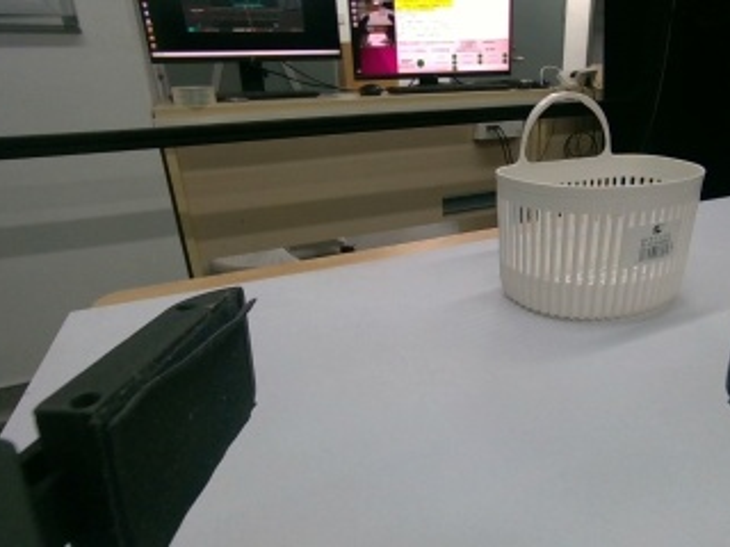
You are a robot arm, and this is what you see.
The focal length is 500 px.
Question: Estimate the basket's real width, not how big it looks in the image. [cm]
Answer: roughly 14.4 centimetres

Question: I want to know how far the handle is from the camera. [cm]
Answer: roughly 40.7 centimetres

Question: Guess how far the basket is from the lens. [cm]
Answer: roughly 32.7 centimetres

